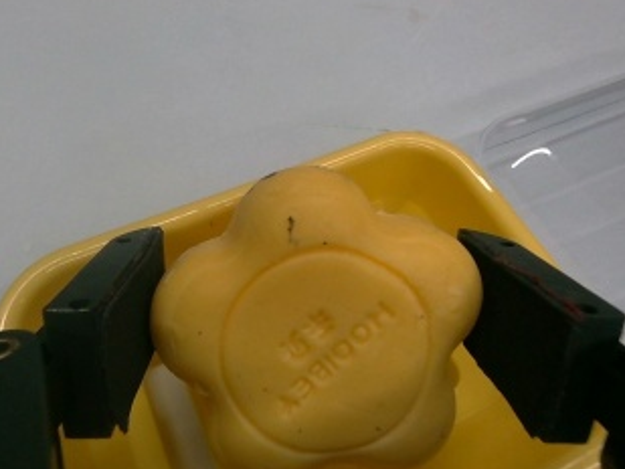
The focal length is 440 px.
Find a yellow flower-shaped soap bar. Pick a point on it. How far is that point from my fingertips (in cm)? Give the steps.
Where the fingertips would meet: pixel (302, 261), depth: about 11.4 cm
Yellow flower-shaped soap bar: pixel (316, 308), depth: about 6.7 cm
Forward = object depth - fingertip depth = 6.7 - 11.4 = -4.7 cm
Right of the fingertips: about -0.2 cm
Down from the fingertips: about 0.4 cm
Total distance = sqrt(forward^2 + right^2 + down^2) = sqrt((-4.7)^2 + (-0.2)^2 + 0.4^2) = 4.7 cm
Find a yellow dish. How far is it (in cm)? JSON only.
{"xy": [417, 176], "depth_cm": 12.7}
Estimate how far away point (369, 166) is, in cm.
12.3
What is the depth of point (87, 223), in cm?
14.8
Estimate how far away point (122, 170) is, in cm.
15.9
